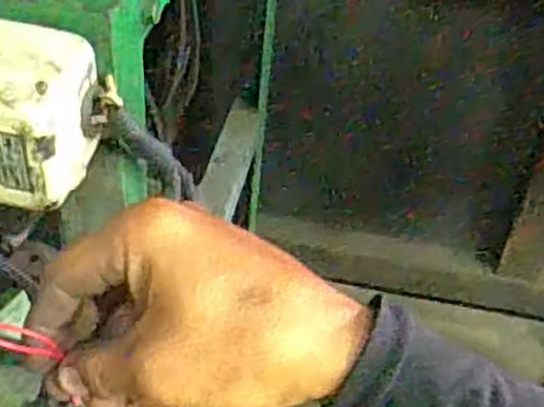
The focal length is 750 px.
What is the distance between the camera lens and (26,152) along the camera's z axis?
294 mm

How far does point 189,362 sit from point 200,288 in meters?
0.03

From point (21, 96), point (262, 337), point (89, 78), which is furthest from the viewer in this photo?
point (89, 78)

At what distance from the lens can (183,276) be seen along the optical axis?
0.26 metres

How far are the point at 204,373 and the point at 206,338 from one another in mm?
12

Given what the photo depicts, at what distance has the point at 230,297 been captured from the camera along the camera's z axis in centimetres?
25.9

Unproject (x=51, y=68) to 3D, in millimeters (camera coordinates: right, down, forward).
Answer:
(-87, -53, 296)

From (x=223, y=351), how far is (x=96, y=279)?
2.35 inches

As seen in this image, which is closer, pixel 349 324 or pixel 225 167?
pixel 349 324

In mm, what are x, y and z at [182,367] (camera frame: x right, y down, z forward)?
(-31, 57, 255)

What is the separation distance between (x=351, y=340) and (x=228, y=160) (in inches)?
24.95

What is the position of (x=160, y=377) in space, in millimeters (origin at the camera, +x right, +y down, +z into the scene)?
(-39, 60, 255)

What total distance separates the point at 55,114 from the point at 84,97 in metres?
0.03

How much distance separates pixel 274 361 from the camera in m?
0.26

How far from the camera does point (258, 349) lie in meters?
0.26

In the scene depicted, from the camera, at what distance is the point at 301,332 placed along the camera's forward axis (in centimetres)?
25.6

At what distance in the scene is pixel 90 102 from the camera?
12.57 inches

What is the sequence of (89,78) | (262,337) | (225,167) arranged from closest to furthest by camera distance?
(262,337) → (89,78) → (225,167)

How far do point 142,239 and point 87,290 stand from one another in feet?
0.11

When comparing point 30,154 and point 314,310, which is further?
point 30,154

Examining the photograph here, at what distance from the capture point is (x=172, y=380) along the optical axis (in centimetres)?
25.5

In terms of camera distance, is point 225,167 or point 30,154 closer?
point 30,154

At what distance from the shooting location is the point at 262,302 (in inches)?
10.17
